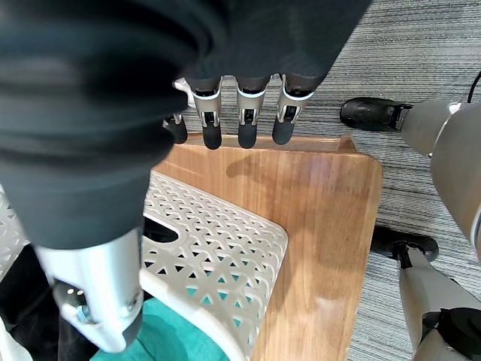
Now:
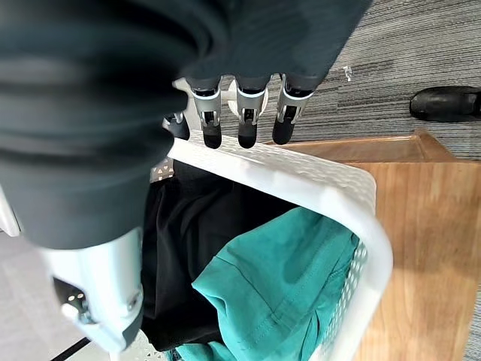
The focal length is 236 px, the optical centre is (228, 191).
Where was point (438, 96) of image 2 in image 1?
[364, 106]
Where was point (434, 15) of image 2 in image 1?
[369, 29]
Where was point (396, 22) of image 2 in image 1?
hidden
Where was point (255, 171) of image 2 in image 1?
hidden
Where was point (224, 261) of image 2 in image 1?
hidden
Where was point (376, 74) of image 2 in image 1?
hidden
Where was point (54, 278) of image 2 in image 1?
on the gripper
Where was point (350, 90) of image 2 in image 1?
hidden
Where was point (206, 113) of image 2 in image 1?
on the gripper
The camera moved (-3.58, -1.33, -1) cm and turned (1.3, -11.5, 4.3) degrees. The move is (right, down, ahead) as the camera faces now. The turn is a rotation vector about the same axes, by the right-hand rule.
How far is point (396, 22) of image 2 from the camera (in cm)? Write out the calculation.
In image 1: hidden, so can't triangulate
Depth by eye ≈ 49.1 cm
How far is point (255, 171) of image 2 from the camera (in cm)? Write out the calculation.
In image 1: hidden, so can't triangulate
Depth by eye ≈ 15.4 cm
